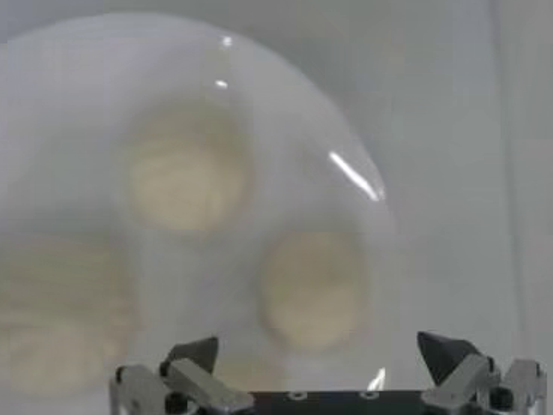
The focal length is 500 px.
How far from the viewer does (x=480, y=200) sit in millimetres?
469

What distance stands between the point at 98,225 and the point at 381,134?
0.244 meters

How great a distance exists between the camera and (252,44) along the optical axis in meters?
0.375

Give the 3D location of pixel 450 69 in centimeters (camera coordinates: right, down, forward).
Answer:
(17.0, -13.4, 48.1)

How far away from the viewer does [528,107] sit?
17.65 inches

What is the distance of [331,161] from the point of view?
360 mm

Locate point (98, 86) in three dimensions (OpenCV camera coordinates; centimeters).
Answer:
(-10.4, -7.1, 29.7)

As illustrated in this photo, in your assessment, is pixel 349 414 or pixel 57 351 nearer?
pixel 349 414

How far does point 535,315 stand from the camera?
42.9 cm

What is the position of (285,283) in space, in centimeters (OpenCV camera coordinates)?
(0.7, 5.4, 34.3)

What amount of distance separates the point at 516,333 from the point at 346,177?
235mm

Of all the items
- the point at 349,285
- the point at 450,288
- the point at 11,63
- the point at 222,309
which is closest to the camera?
the point at 11,63

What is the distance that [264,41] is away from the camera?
38.3cm

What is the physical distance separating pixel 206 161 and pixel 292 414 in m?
0.210

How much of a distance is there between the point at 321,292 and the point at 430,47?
271 mm

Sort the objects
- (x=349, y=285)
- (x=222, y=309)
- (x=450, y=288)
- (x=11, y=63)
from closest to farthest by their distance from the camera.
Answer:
1. (x=11, y=63)
2. (x=222, y=309)
3. (x=349, y=285)
4. (x=450, y=288)

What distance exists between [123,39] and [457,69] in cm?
32.9

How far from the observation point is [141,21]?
0.335 meters

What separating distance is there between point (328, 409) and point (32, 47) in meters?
0.242

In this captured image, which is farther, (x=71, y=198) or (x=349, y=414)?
(x=71, y=198)

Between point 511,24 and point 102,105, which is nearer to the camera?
point 102,105

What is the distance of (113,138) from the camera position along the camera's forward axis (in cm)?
30.4

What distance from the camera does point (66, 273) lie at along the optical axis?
0.280 m
